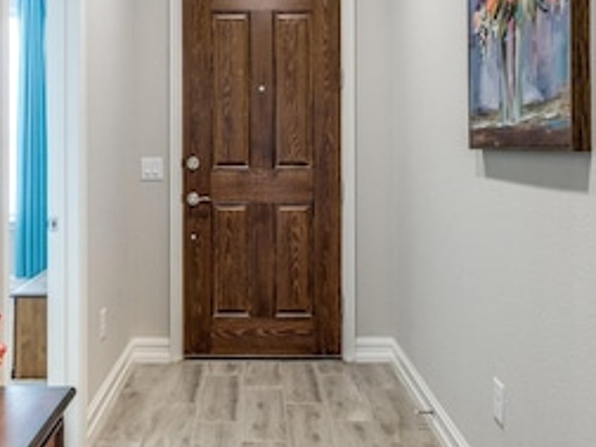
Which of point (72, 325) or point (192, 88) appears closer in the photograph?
point (72, 325)

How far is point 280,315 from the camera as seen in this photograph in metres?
4.20

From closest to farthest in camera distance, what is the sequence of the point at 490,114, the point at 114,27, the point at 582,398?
the point at 582,398 → the point at 490,114 → the point at 114,27

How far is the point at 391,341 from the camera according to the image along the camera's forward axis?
167 inches

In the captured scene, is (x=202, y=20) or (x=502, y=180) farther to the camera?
(x=202, y=20)

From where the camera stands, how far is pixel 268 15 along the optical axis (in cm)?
398

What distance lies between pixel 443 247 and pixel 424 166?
1.38 feet

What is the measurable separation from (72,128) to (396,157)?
1.82 meters

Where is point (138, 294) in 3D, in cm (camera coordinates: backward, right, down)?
(-412, -87, 37)

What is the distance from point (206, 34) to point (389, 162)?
1209 mm

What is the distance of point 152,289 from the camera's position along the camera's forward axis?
4135 mm

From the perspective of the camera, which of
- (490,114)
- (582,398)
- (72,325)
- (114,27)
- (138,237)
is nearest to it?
(582,398)

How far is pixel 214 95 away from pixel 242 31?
38 centimetres

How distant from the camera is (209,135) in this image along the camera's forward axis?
13.3 ft

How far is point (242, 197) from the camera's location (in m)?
4.10

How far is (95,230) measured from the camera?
316 centimetres

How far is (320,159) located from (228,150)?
504mm

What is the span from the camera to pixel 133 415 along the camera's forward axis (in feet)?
11.1

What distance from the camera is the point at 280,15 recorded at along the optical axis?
3.99 meters

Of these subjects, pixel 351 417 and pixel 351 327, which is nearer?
pixel 351 417

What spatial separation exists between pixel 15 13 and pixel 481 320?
458 centimetres

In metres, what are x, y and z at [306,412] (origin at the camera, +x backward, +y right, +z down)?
(-3.43, 0.03, 0.81)

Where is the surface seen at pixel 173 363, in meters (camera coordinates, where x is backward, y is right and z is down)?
(-4.13, -0.67, 0.73)
